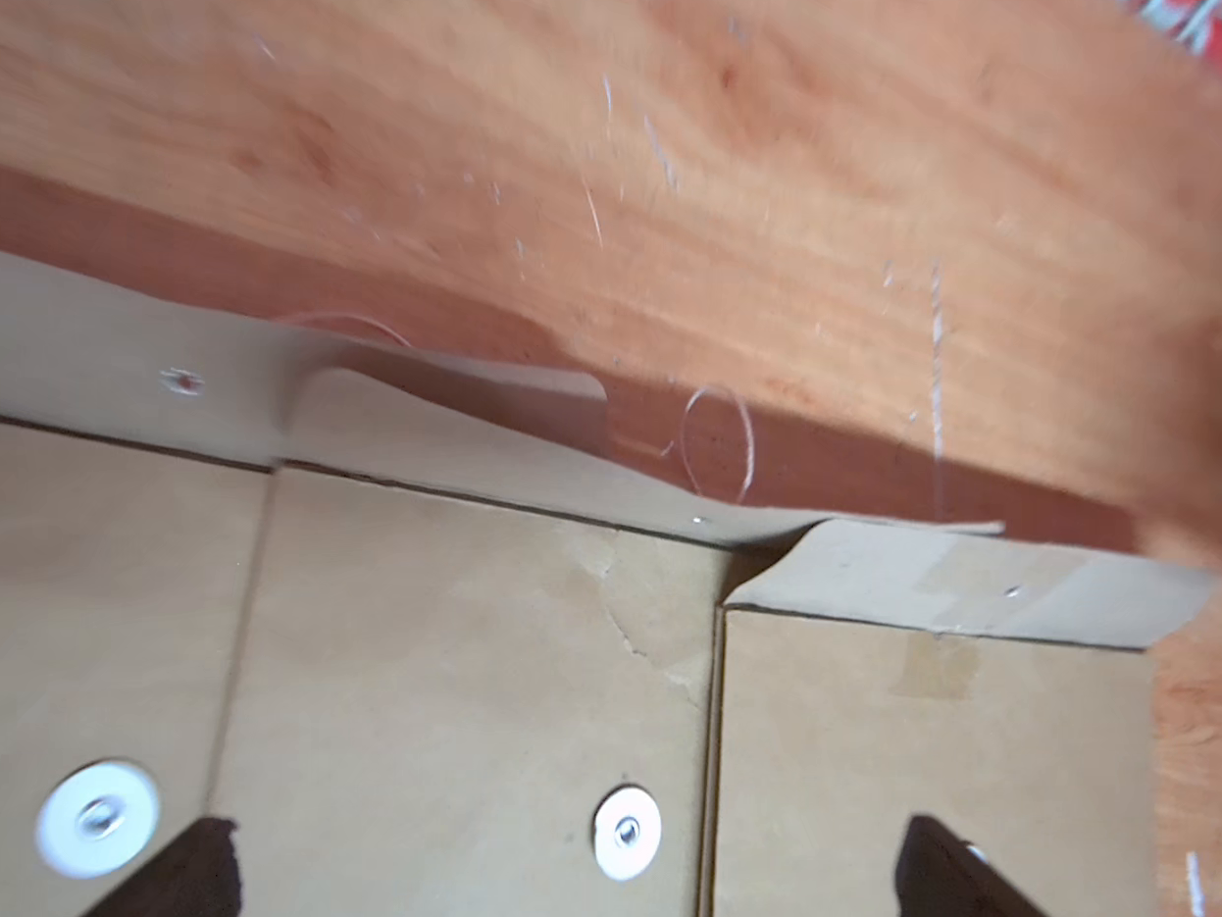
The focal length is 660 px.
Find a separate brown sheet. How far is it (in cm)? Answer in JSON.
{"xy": [482, 652], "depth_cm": 20.0}
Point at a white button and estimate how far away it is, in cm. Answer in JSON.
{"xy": [625, 816], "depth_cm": 21.1}
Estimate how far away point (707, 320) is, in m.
0.245
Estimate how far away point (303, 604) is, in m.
0.184
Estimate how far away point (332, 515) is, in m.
0.190
